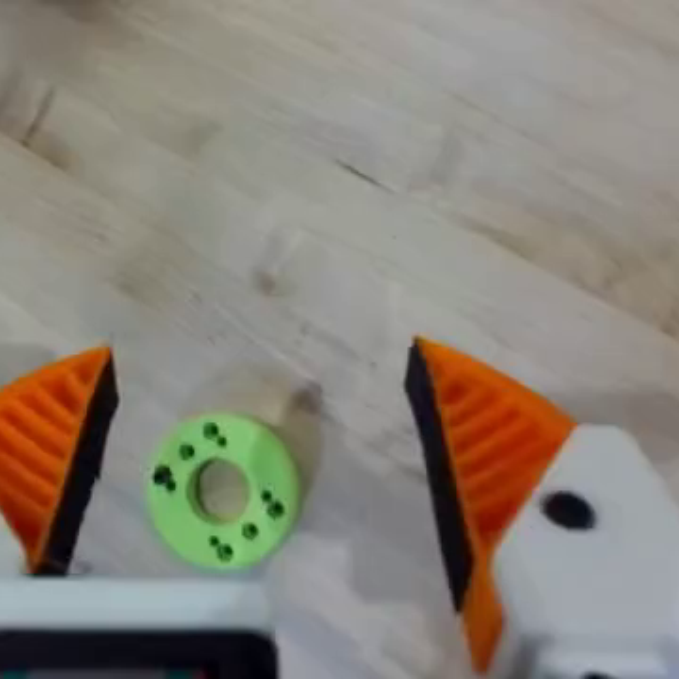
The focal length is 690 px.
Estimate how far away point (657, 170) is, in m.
0.370
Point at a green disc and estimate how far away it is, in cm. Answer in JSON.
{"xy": [215, 544], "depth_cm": 38.9}
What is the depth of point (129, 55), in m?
0.457
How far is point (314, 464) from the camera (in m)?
0.398
